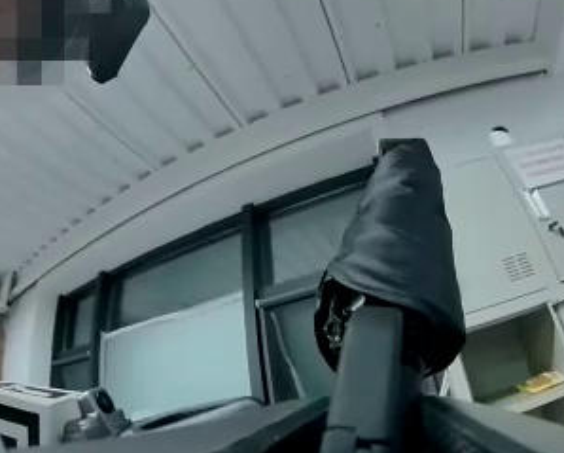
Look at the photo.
Measured from the camera, the point at 358,408 is 0.08 metres away.
Relative to the camera, the point at 116,308 is deeper than the point at 530,190 by 2.03 metres.
The camera's distance to the point at 114,336 is greater than its distance to the point at 269,16 by 1.00 metres.
Behind the point at 540,254, at a greater camera distance, sits the point at 256,209, by 1.60 metres.
A string stretched from the point at 358,408 to the point at 269,16 would measure 1.68 metres.
